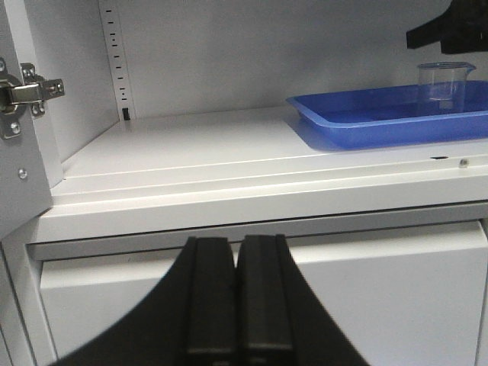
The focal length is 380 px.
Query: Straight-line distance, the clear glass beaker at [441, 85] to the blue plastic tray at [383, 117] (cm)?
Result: around 8.7cm
